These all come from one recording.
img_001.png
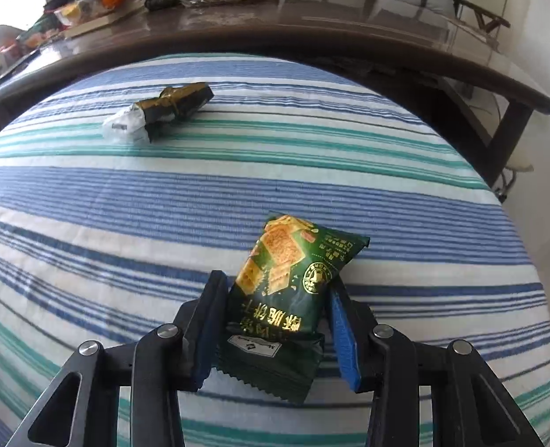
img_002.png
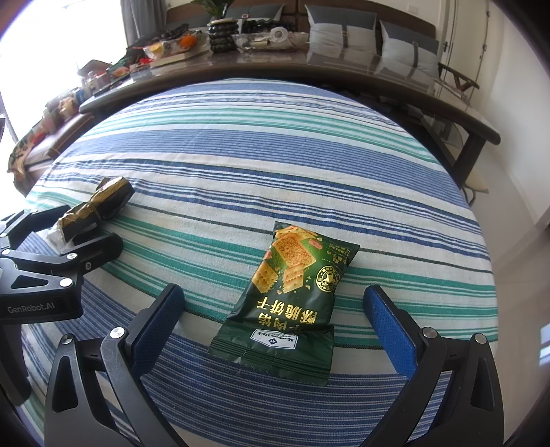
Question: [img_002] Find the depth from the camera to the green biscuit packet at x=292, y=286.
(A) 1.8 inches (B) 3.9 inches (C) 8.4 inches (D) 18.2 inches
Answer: B

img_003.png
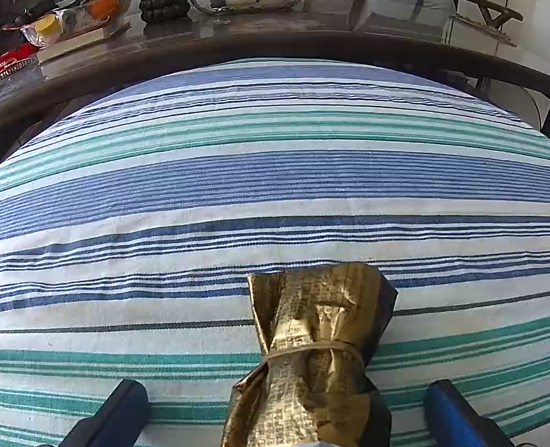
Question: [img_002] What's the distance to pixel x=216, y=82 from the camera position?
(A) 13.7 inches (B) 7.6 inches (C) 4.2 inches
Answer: A

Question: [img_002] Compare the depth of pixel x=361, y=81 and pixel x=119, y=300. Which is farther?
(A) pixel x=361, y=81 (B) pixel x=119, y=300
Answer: A

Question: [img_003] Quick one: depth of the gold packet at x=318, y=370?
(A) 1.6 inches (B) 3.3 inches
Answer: B

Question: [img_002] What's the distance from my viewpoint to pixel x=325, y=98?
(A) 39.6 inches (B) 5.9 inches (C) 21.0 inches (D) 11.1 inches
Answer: D

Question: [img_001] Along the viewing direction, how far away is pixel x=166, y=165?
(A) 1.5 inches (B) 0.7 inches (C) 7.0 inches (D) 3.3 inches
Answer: C

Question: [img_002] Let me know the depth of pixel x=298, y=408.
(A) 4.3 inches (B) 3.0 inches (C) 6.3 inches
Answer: B

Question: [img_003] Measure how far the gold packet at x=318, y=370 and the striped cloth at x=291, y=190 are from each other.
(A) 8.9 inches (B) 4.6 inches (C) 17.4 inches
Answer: B

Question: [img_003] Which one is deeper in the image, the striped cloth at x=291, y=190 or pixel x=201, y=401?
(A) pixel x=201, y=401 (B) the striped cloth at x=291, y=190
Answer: B

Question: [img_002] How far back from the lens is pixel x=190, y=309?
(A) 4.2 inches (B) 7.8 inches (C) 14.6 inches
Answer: A

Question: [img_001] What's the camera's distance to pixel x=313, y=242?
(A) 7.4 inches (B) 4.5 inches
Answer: B

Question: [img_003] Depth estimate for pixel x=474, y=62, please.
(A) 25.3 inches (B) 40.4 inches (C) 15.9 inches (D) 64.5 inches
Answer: C

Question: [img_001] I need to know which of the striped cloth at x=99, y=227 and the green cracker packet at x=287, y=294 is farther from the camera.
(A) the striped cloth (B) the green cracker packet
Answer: A

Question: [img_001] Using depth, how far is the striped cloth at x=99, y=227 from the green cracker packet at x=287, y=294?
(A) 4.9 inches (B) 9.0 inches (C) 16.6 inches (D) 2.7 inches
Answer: A

